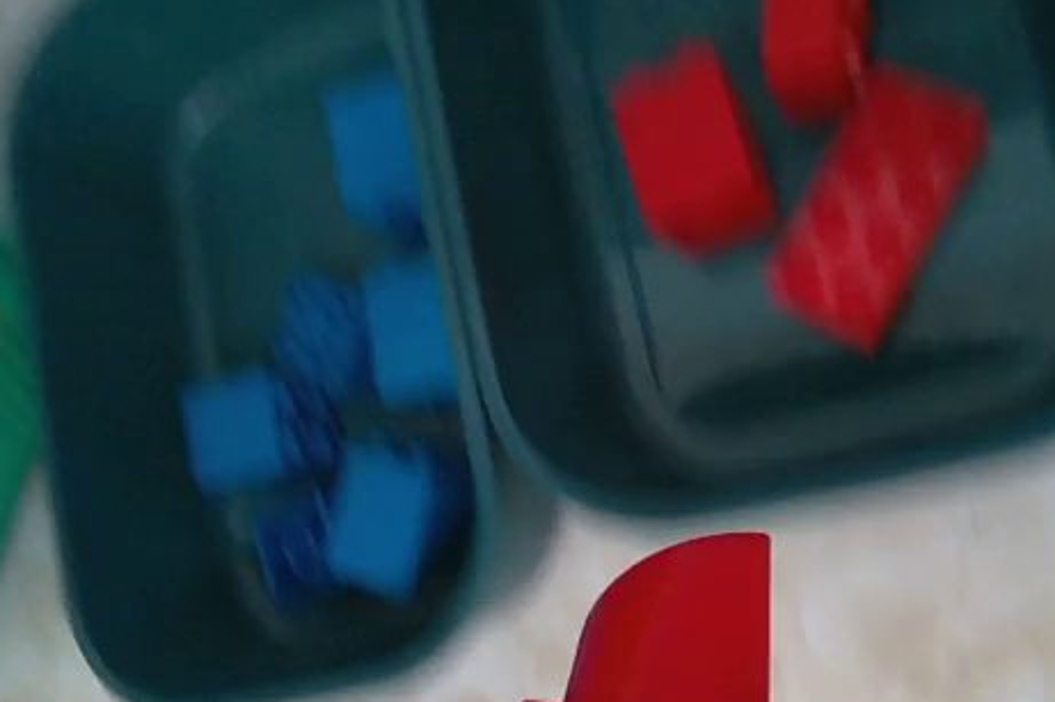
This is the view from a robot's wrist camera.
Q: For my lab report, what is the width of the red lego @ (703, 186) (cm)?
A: Something like 3.4 cm.
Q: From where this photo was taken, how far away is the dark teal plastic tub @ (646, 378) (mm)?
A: 277 mm.
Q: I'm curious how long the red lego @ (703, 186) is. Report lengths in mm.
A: Around 53 mm long.
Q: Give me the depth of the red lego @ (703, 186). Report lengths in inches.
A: It's about 9.5 in away.
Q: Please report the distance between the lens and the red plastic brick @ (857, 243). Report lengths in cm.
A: That's 23.5 cm.
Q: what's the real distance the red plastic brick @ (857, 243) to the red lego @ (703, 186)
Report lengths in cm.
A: approx 4.3 cm
